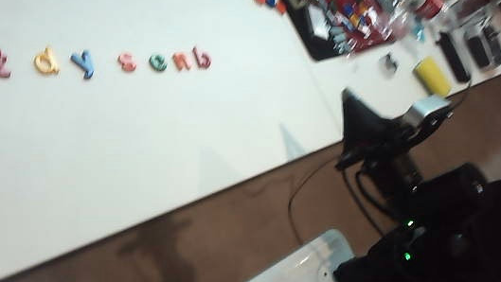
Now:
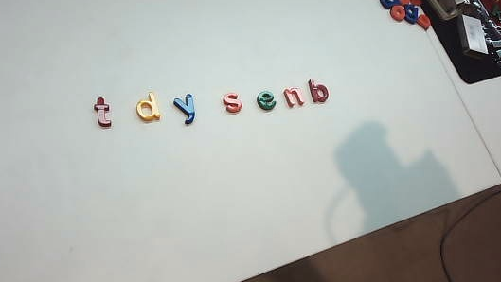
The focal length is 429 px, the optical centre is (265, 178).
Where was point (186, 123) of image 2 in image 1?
[83, 78]
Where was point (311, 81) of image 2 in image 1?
[196, 49]
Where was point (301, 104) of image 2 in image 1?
[188, 68]
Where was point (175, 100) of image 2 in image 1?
[72, 56]
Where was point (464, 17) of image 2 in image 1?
[309, 7]
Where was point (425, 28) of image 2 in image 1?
[281, 13]
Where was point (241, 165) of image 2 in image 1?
[140, 118]
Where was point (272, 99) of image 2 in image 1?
[163, 62]
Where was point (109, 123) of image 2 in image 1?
[8, 74]
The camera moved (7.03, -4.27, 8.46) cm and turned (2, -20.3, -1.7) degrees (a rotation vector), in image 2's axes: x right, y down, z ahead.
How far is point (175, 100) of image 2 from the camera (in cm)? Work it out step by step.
Same point in image 1: (72, 56)
Lens distortion: small
With the camera's turn undone = (72, 56) rotated by (-2, 20.3, 1.7) degrees = (240, 79)
Shift in x = 240 - 175 = 65 px
Pixels from centre = 240 - 265 = -25 px
Depth = (focal length * move right - pixels from centre * move ahead) / shift = (429 * 7.03 - (-25) * 8.46) / 65 = (3015.87 - (-211.5)) / 65 = 3227.37 / 65 = 49.7 cm
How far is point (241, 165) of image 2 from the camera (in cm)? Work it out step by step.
Same point in image 1: (140, 118)
Lens distortion: small
With the camera's turn undone = (140, 118) rotated by (-2, 20.3, 1.7) degrees = (297, 134)
Shift in x = 297 - 241 = 56 px
Pixels from centre = 297 - 265 = 32 px
Depth = (focal length * move right - pixels from centre * move ahead) / shift = (429 * 7.03 - 32 * 8.46) / 56 = (3015.87 - 270.72) / 56 = 2745.15 / 56 = 49.0 cm
